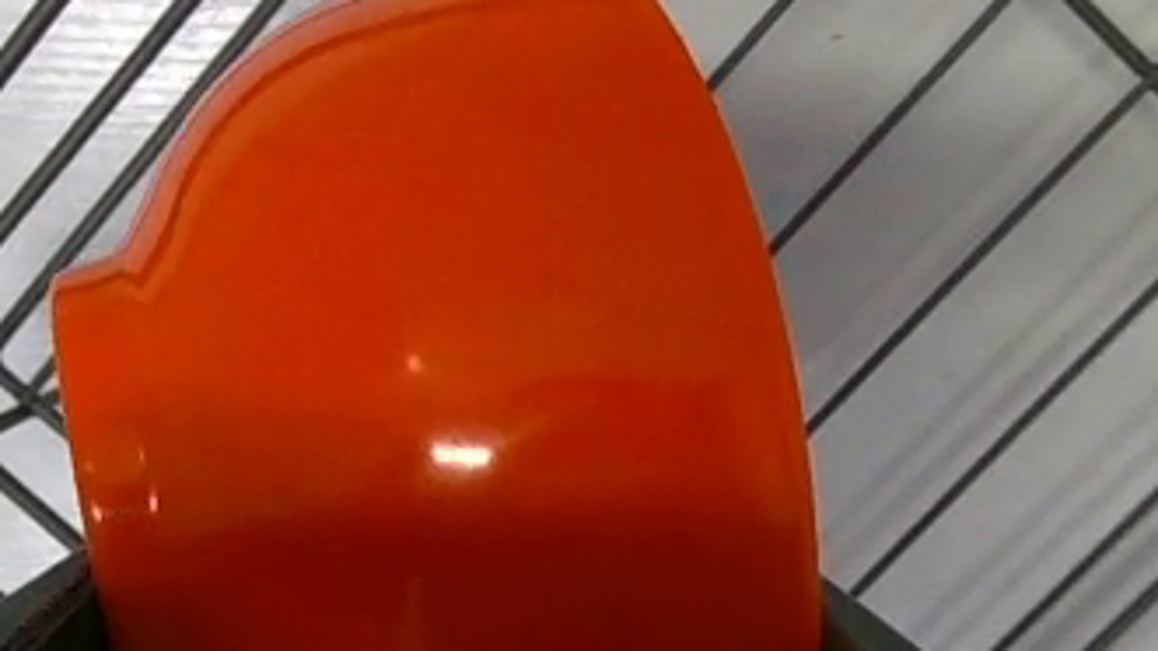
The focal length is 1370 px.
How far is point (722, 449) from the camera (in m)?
0.11
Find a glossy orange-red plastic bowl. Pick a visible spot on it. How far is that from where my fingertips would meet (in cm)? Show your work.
Where the fingertips would meet: pixel (461, 585), depth ~ 14.9 cm
Glossy orange-red plastic bowl: pixel (432, 404), depth ~ 11.3 cm
Ahead = object depth - fingertip depth = 11.3 - 14.9 = -3.6 cm
Right of the fingertips ~ -0.1 cm
Down from the fingertips ~ -1.9 cm
Distance = sqrt(ahead**2 + right**2 + down**2) = sqrt((-3.6)**2 + (-0.1)**2 + (-1.9)**2) = 4.1 cm
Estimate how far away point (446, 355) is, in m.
0.11
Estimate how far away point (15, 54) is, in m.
0.27
